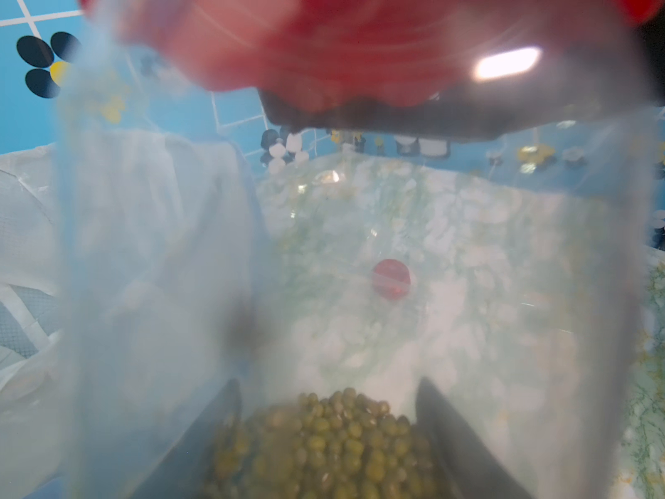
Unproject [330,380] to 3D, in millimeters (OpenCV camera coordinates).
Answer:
(-3, 154, 361)

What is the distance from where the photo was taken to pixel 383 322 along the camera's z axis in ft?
1.362

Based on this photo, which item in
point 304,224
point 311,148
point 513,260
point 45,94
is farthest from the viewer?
point 311,148

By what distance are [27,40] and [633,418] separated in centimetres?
83.2

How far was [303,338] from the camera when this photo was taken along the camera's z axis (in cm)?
40.3

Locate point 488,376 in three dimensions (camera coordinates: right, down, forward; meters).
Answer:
(0.193, 0.146, 0.360)

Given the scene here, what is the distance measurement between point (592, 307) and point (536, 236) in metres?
0.147

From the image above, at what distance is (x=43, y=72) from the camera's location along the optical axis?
35.1 cm

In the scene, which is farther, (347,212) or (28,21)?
(347,212)

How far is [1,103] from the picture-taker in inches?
13.19

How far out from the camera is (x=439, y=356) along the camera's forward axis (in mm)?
379

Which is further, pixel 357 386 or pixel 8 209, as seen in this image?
pixel 357 386

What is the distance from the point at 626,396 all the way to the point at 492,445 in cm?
17.5

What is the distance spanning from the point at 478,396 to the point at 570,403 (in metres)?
0.100

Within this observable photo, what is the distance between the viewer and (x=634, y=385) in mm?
349

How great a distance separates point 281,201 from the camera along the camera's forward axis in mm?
639

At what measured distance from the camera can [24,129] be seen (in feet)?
1.179
